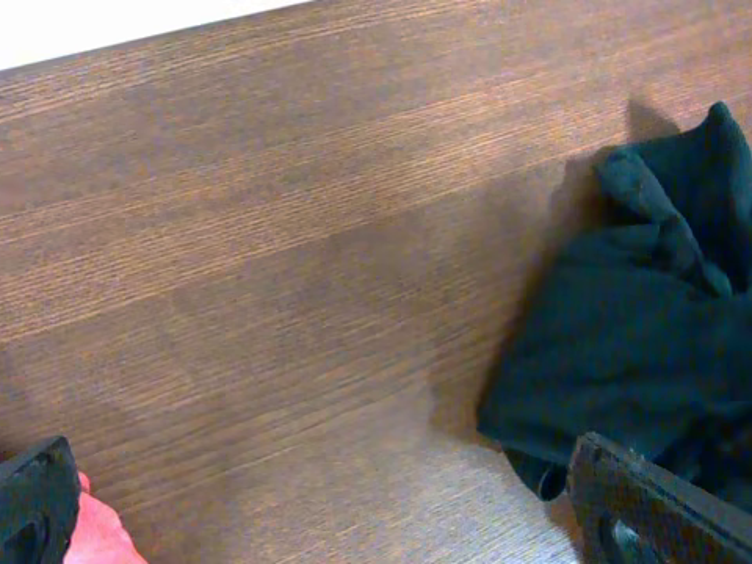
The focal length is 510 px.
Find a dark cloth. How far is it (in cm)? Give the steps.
Position in the image: (672, 326)
Opposite edges: (572, 242), (751, 420)
Size in the image = sqrt((751 - 572)^2 + (420 - 242)^2) = 252 px
Real size: about 12.6 cm
Distance = focal length * real size / size in the image = 510 * 12.6 / 252 = 25.5 cm
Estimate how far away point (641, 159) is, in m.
0.33
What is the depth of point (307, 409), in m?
0.28
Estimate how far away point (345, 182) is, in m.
0.31
